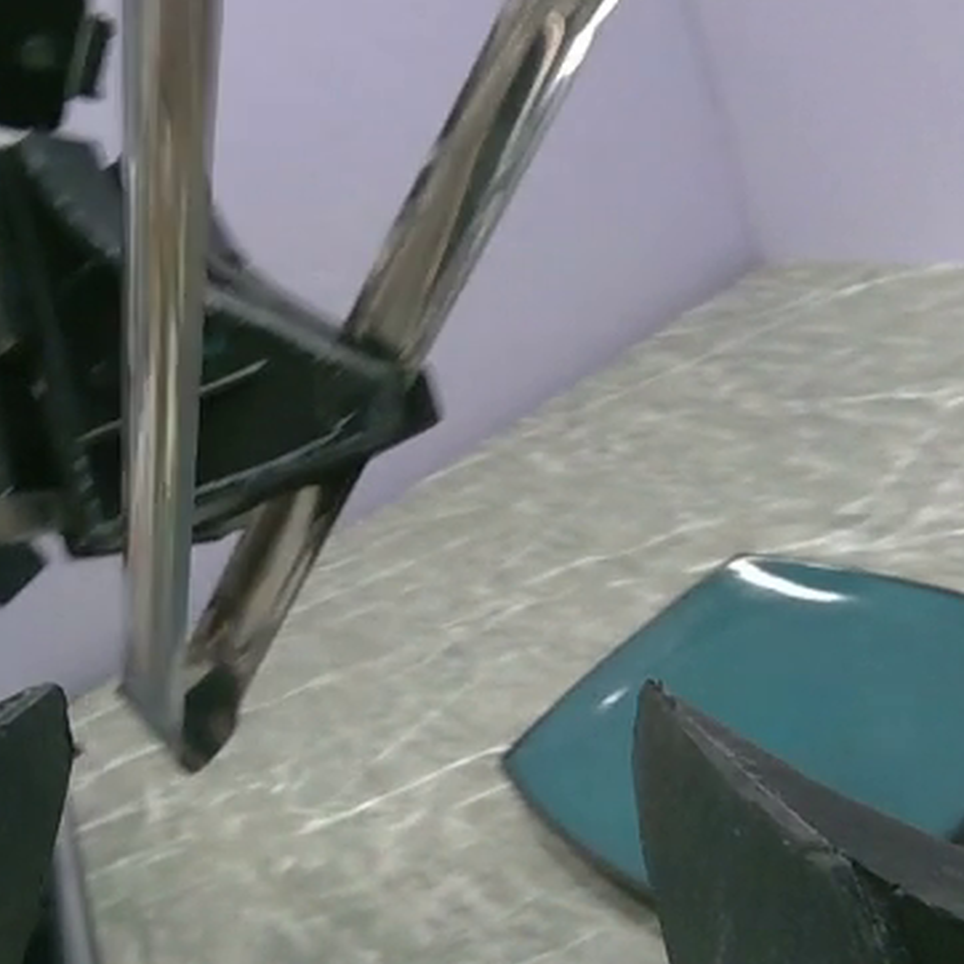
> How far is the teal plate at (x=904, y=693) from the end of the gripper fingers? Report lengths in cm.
roughly 32.8 cm
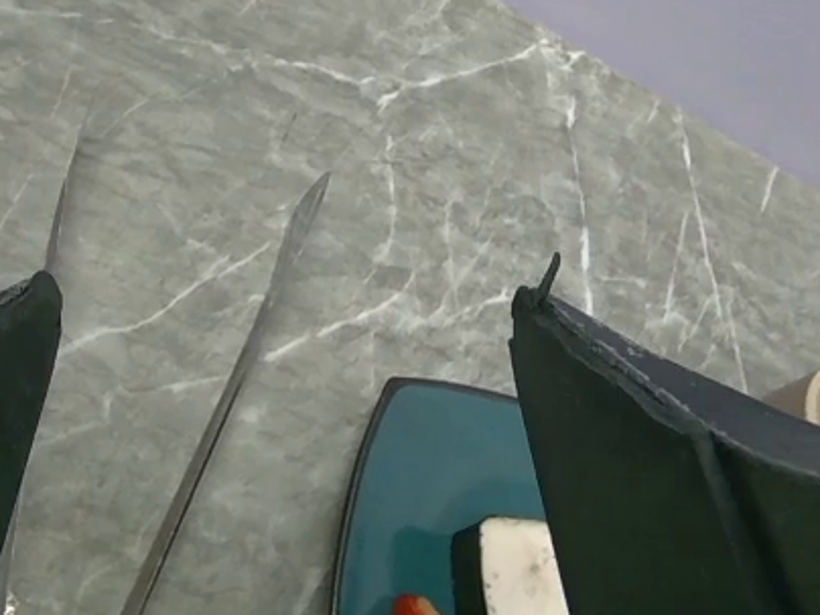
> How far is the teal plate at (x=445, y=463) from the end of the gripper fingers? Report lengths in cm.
roughly 20.6 cm
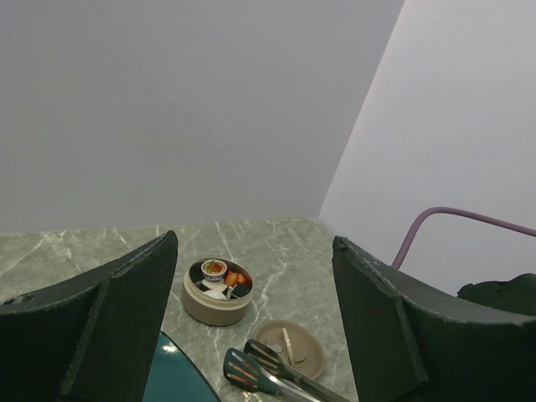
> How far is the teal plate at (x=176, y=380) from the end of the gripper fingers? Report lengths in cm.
roughly 33.1 cm
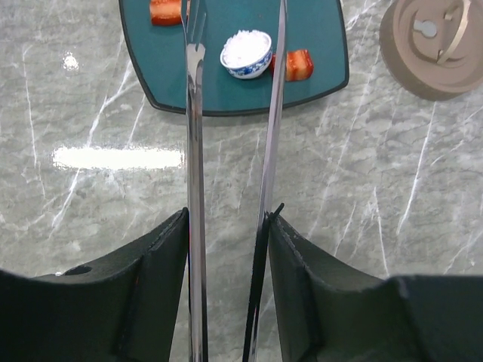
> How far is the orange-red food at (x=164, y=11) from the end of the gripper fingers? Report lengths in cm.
roughly 18.7 cm
